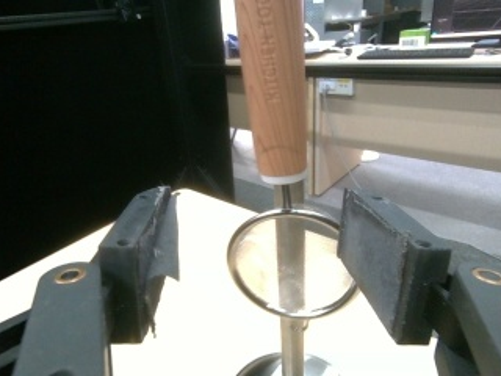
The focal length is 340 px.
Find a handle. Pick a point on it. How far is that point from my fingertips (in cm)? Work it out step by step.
Where the fingertips would meet: pixel (251, 207), depth ≈ 11.2 cm
Handle: pixel (270, 19), depth ≈ 15.6 cm
Ahead = object depth - fingertip depth = 15.6 - 11.2 = 4.4 cm
Right of the fingertips ≈ 1.2 cm
Down from the fingertips ≈ -8.4 cm
Distance = √(ahead² + right² + down²) = √(4.4² + 1.2² + (-8.4)²) = 9.6 cm
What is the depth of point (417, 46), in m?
1.675
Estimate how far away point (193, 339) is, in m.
0.399
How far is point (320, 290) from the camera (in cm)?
18.9
